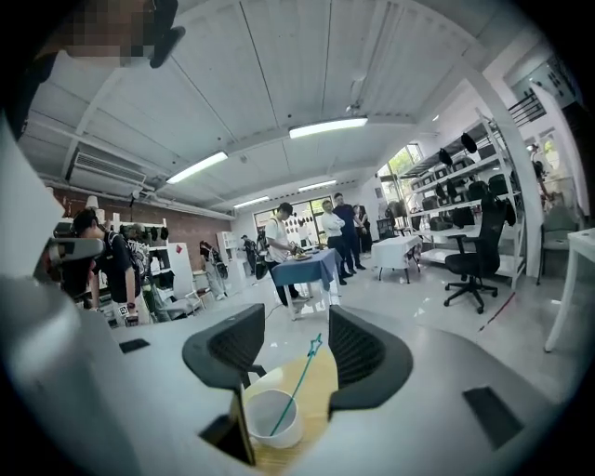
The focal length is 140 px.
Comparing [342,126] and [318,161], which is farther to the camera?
[318,161]

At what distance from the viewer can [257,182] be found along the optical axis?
3.887 meters

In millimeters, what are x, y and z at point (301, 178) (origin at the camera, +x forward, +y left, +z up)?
(3903, -176, 1661)

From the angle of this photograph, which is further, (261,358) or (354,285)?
(354,285)

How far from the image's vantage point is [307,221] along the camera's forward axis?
205.18 inches

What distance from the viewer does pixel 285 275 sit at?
1.667 m

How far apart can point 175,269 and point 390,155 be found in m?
5.826

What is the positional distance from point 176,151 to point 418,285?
4.488 metres

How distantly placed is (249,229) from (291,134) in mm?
4164

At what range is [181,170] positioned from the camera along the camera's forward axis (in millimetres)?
1800

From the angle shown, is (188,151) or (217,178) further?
(217,178)

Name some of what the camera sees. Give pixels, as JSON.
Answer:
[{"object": "star stick", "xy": [299, 384]}, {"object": "cup", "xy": [273, 417]}]

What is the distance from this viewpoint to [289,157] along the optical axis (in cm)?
298.4

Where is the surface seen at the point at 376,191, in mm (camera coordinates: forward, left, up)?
(5248, -3409, 1845)

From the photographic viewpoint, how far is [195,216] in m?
3.976

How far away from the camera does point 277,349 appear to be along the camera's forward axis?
4.108 feet

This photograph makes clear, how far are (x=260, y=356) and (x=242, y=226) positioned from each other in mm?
4791

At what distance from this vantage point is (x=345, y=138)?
2524mm
